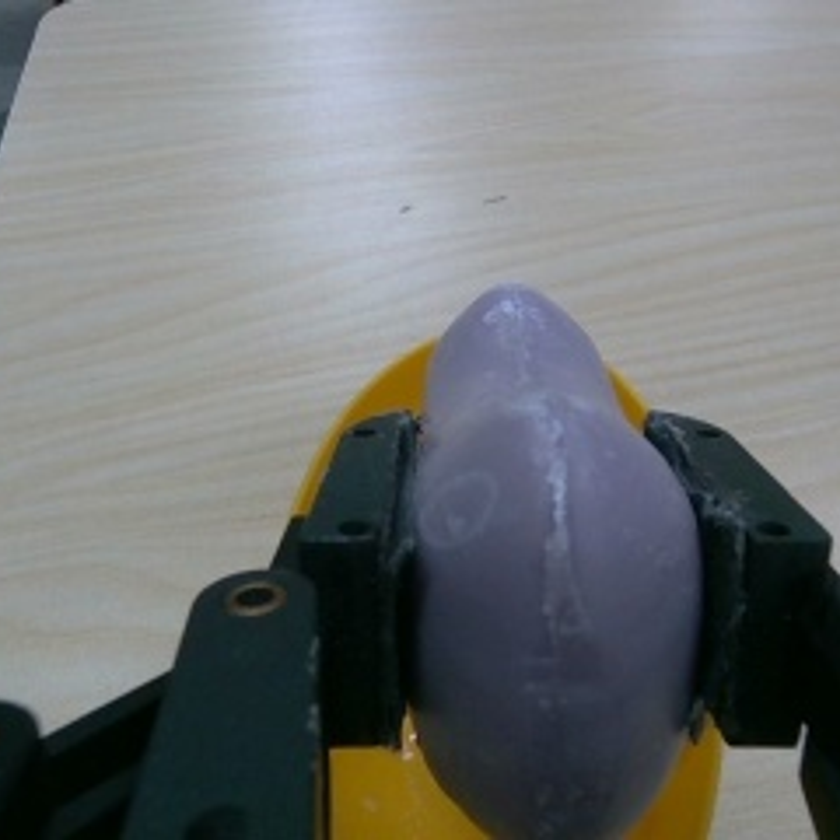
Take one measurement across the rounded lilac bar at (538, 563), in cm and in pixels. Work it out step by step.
True span ≈ 2.9 cm
Edges: (418, 563), (698, 563)
Span in pixels = 698 - 418 = 280 px
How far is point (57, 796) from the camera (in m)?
0.062
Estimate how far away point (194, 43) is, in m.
0.357
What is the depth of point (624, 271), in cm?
26.2
